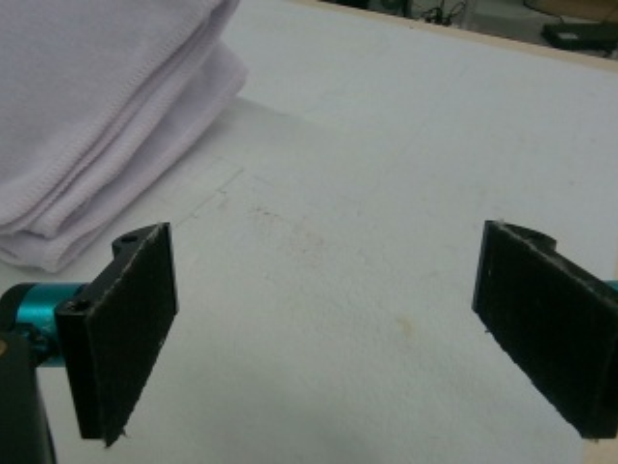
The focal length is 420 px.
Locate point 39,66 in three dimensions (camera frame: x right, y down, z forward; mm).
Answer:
(-126, -77, 187)

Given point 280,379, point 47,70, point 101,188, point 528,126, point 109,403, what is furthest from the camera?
point 528,126

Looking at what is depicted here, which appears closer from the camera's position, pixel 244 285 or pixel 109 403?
pixel 109 403

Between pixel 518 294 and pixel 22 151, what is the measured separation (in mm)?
212

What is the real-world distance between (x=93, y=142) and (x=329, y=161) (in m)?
0.135

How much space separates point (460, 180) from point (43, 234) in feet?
0.744

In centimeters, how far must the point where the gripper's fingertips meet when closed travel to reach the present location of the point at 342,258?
9.9

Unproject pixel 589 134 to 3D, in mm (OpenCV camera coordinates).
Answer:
(186, -65, 290)

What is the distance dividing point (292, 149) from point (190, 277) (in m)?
0.115

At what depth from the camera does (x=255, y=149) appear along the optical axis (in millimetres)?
272

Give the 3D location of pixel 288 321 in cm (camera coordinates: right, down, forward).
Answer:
(-0.9, 3.9, 18.4)

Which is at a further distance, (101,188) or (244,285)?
(101,188)

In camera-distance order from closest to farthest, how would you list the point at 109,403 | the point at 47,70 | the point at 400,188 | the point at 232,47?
the point at 109,403, the point at 47,70, the point at 400,188, the point at 232,47

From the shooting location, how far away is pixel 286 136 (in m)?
0.283

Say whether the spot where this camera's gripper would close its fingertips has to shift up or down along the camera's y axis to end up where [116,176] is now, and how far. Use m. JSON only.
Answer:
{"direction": "up", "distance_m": 0.037}

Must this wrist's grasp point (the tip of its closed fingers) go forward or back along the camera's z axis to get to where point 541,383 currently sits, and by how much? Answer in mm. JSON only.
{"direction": "back", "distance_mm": 29}

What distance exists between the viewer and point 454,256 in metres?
0.213

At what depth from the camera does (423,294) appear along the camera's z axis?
0.196 m

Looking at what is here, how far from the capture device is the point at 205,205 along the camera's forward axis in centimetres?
23.5

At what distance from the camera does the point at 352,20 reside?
0.428m

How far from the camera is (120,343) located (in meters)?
0.071

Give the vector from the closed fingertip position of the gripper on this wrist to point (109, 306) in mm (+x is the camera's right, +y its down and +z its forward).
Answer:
(-34, 6, -45)

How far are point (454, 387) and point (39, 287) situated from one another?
150mm

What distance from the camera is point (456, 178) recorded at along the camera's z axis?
25.5cm

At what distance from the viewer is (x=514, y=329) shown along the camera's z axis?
91 mm

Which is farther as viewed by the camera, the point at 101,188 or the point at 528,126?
the point at 528,126

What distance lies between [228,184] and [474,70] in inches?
9.28
